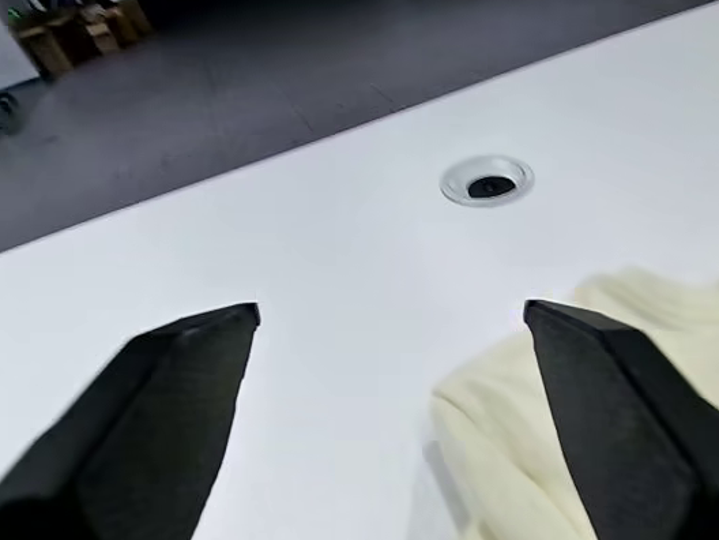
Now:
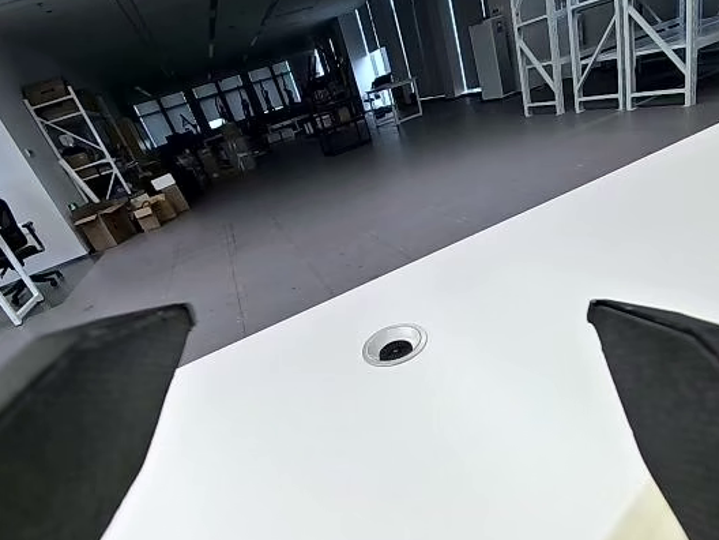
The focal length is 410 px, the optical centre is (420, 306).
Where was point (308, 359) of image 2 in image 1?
[368, 190]
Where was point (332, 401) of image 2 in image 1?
[414, 242]
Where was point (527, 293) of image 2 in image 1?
[662, 130]
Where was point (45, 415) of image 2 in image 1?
on the gripper
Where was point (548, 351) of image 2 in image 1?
[710, 200]
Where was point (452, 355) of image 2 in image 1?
[571, 197]
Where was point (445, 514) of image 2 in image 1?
hidden
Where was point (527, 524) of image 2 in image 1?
out of view
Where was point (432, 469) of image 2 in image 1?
hidden
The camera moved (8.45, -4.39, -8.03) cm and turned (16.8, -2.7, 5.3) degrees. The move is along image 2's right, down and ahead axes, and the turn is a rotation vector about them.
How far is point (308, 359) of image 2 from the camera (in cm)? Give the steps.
Same point in image 1: (368, 190)
Lens distortion: small
Corrected for the turn = (368, 190) rotated by (-16.8, 2.7, -5.3) degrees = (385, 317)
Shift in x = 385 − 308 = 77 px
Pixels from centre = 385 − 420 = -35 px
Depth = (focal length × move right − pixels from centre × move ahead) ÷ shift = (410 × 8.45 − (-35) × (-8.03)) ÷ 77 = (3464.5 − 281.05) ÷ 77 = 3183.45 ÷ 77 = 41.3 cm
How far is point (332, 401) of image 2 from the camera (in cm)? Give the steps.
Same point in image 1: (414, 242)
Lens distortion: small
Corrected for the turn = (414, 242) rotated by (-16.8, 2.7, -5.3) degrees = (433, 363)
Shift in x = 433 − 332 = 101 px
Pixels from centre = 433 − 420 = 13 px
Depth = (focal length × move right − pixels from centre × move ahead) ÷ shift = (410 × 8.45 − 13 × (-8.03)) ÷ 101 = (3464.5 − (-104.39)) ÷ 101 = 3568.89 ÷ 101 = 35.3 cm
